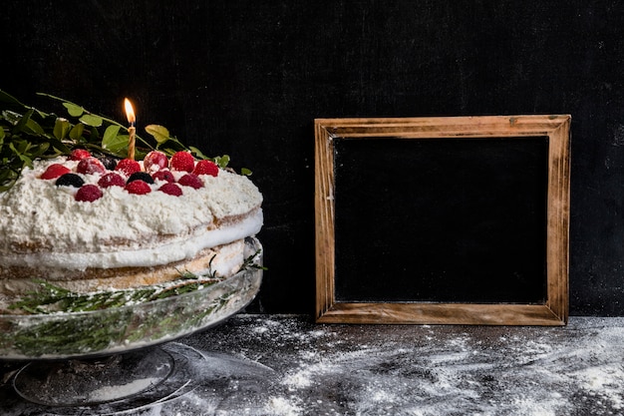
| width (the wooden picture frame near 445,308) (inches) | 10 |
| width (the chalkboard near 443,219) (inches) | 10 |
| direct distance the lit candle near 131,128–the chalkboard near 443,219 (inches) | 13 |
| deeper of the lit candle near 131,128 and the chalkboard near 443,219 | chalkboard |
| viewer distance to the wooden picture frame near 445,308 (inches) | 37 |
